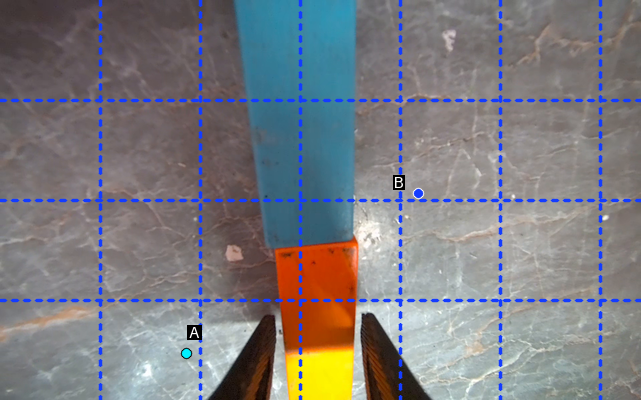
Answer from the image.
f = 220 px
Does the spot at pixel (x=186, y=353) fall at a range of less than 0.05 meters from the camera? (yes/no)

No.

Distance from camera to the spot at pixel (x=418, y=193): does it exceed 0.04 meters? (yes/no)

Yes.

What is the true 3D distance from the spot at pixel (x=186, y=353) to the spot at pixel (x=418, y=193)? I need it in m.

0.122 meters.

